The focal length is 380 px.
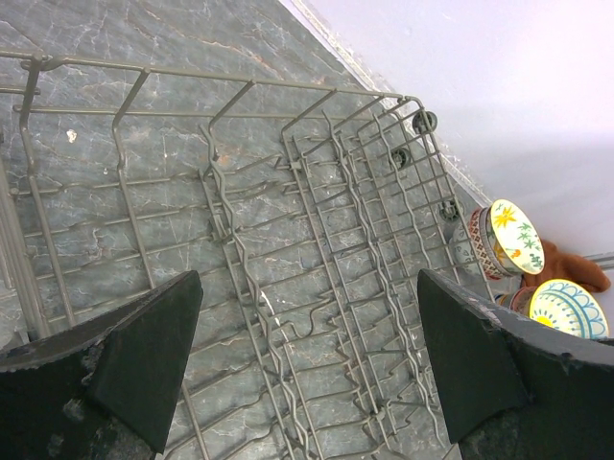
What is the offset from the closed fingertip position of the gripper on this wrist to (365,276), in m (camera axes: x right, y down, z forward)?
(0.066, 0.038, 0.307)

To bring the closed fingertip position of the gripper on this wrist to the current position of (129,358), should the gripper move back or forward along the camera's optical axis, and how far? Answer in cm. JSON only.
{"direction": "back", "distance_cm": 5.2}

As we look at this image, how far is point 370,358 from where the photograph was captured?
427mm

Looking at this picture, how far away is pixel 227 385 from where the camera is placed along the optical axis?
311mm

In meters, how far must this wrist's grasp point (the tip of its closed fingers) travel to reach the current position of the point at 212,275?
0.20

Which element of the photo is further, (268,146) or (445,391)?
(268,146)

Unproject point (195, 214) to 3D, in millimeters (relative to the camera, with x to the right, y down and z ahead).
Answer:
(-104, -13, 332)

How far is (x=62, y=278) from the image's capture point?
0.25 metres

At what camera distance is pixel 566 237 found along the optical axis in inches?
32.44

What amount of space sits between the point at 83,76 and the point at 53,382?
305 mm

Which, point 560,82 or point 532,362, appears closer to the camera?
point 532,362

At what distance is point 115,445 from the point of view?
0.295 ft

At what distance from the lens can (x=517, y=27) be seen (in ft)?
1.51

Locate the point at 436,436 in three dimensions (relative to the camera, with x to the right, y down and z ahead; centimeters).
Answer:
(15.4, 25.9, 46.2)

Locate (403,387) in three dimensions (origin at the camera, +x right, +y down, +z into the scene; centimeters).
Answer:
(11.0, 19.3, 45.3)

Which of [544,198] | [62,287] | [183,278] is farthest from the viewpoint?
[544,198]

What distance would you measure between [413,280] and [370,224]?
0.343 ft

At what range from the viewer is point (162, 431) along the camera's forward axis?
0.374 feet

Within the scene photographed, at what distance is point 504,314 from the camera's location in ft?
0.30

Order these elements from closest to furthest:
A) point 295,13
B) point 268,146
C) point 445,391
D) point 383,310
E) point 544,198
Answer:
point 445,391 → point 268,146 → point 383,310 → point 295,13 → point 544,198

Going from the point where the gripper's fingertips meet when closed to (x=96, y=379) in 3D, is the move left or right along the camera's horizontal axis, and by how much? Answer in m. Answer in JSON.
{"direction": "left", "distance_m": 0.046}

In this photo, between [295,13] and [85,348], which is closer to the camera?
[85,348]

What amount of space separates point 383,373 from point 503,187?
0.46 m

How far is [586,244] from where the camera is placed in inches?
32.83

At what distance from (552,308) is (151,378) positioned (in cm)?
56.3

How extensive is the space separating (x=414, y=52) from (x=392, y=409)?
464 mm

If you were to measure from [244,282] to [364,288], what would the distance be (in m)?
0.17
